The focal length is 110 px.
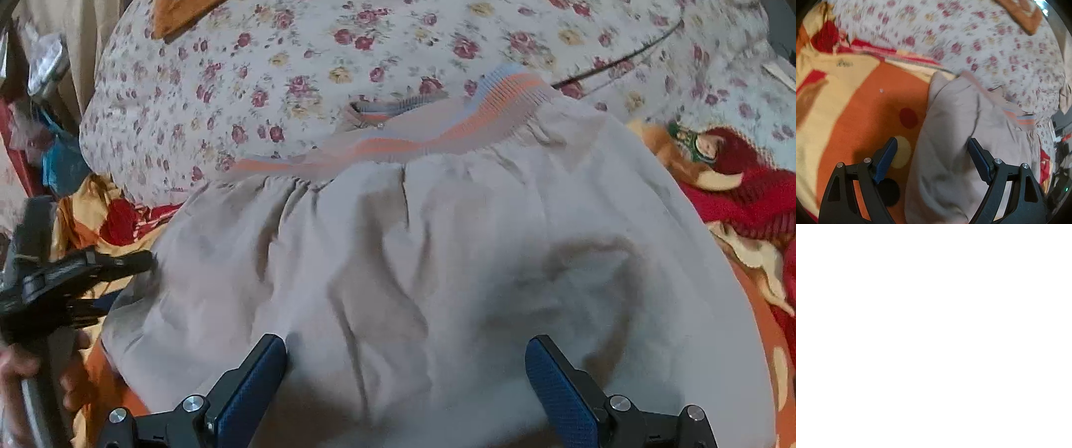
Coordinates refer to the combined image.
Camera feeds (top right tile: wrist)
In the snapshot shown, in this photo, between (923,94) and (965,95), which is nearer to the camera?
(965,95)

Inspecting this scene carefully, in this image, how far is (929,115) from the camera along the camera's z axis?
125mm

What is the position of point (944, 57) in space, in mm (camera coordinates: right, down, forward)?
(29, -137, 233)

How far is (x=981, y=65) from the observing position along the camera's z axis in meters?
0.24

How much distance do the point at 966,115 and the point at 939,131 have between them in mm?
44

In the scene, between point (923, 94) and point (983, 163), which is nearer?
point (983, 163)

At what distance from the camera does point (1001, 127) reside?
0.15 meters

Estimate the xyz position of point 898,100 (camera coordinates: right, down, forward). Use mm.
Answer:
(-53, -21, 159)

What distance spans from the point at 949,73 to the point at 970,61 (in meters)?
0.07

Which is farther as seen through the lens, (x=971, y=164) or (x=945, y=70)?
(x=945, y=70)

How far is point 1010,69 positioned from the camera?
25.1 centimetres

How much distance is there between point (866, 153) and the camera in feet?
0.32

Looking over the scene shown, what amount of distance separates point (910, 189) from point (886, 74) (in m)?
0.19

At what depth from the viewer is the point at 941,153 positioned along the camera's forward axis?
9.9 cm

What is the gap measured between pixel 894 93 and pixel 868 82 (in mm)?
51

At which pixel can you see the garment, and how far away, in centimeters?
(956, 129), 11.4 centimeters

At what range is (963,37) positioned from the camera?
0.21 meters

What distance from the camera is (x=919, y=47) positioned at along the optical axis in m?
0.22
